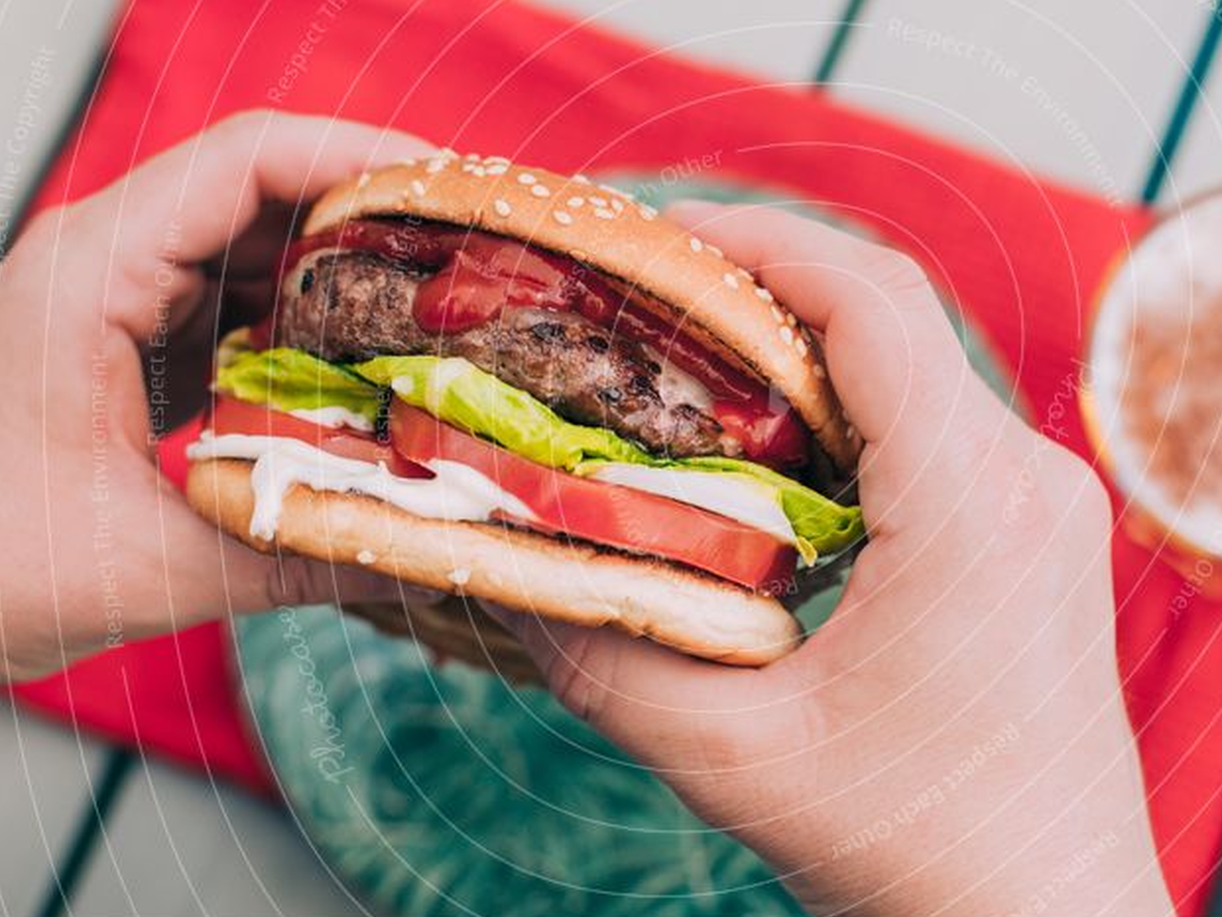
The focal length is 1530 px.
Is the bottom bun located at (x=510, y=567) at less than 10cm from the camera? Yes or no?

No.

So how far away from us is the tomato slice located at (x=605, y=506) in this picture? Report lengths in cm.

Around 25.3cm.

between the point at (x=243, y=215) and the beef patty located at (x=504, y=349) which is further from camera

The point at (x=243, y=215).

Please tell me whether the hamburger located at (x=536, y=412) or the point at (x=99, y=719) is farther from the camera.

The point at (x=99, y=719).

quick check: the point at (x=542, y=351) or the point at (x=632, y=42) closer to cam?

The point at (x=542, y=351).

